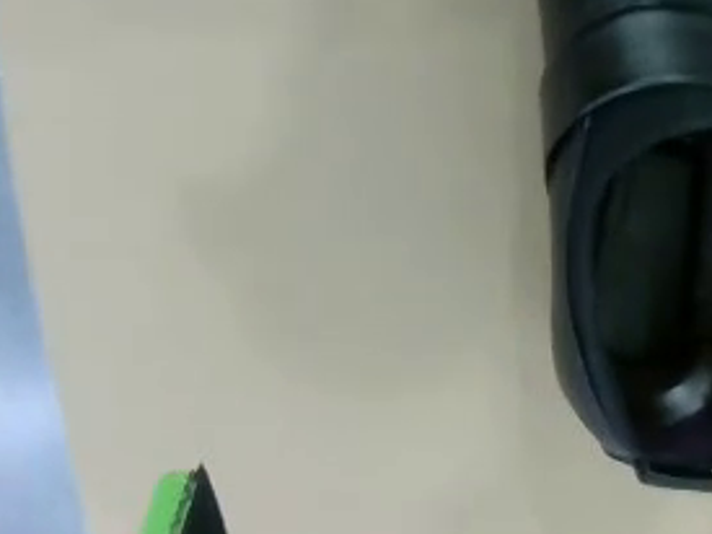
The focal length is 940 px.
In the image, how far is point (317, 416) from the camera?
1.256 feet

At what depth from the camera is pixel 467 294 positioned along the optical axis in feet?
1.162

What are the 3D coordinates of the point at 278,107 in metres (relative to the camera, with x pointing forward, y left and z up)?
(0.333, 0.028, 0.057)

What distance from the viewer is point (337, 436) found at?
0.386 m

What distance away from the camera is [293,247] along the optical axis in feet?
1.163

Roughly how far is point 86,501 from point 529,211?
0.791 feet

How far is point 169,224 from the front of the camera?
0.356m

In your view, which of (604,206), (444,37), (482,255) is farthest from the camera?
(482,255)

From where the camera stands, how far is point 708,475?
0.263 m

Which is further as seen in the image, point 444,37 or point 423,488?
point 423,488

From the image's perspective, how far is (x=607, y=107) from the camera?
23.3 cm

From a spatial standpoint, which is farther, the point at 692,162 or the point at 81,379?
the point at 81,379

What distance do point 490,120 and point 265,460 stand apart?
17.3 cm

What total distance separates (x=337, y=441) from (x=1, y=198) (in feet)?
3.740

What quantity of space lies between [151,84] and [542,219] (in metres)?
0.152

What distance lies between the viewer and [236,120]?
0.337m

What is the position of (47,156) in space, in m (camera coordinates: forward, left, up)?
(0.351, 0.120, 0.042)
